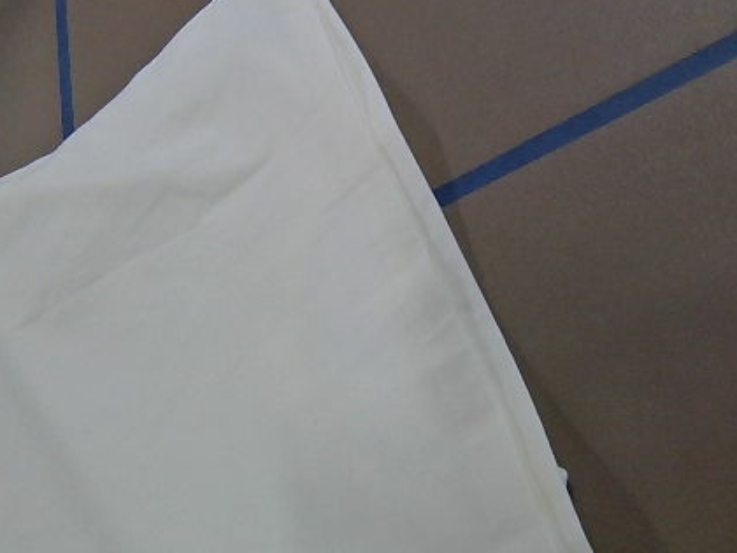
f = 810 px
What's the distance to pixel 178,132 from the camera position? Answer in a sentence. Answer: In camera coordinates, pixel 178,132 has a depth of 44.9 cm.
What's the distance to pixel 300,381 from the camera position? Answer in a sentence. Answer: In camera coordinates, pixel 300,381 has a depth of 34.8 cm.
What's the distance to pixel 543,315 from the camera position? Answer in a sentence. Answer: In camera coordinates, pixel 543,315 has a depth of 30.3 cm.
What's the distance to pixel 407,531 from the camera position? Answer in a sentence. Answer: In camera coordinates, pixel 407,531 has a depth of 30.1 cm.
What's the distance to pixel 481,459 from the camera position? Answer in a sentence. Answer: In camera coordinates, pixel 481,459 has a depth of 29.3 cm.
